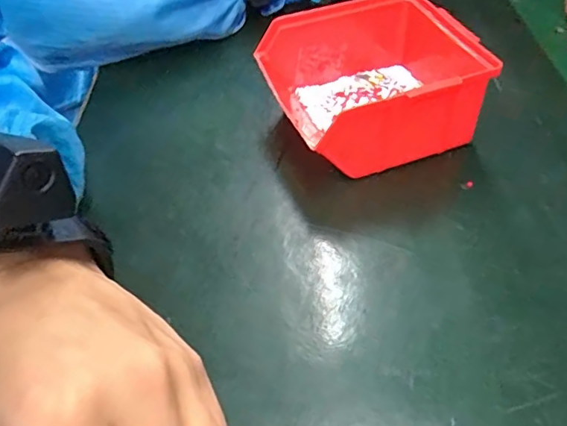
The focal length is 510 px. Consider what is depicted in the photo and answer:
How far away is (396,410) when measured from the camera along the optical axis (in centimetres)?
24.5

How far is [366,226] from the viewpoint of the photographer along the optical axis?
1.049 ft

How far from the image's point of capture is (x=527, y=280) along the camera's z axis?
288 mm

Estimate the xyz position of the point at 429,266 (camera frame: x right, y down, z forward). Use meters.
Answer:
(0.085, 0.031, 0.295)

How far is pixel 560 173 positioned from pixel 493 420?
182 mm

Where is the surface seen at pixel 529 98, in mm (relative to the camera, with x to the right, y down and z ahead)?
(197, -91, 396)

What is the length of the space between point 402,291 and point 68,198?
7.07 inches

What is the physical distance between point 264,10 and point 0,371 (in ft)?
1.33

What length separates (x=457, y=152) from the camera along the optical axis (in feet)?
1.18

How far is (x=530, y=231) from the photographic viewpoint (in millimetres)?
309

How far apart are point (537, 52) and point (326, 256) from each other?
289mm

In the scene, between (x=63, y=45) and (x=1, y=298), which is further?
(x=63, y=45)

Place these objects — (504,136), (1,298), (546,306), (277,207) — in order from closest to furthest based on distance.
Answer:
(1,298)
(546,306)
(277,207)
(504,136)

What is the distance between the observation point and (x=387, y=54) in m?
0.43

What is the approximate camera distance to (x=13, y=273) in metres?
0.21

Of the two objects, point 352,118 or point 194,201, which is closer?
point 352,118

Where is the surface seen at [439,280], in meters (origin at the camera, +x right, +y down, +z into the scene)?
(0.090, 0.039, 0.289)

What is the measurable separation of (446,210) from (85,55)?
0.32 metres

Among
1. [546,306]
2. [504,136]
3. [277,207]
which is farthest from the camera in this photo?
[504,136]

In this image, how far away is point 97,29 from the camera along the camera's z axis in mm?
418

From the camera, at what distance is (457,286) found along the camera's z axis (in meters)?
0.29

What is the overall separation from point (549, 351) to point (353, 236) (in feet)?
0.40

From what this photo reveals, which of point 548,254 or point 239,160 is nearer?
point 548,254
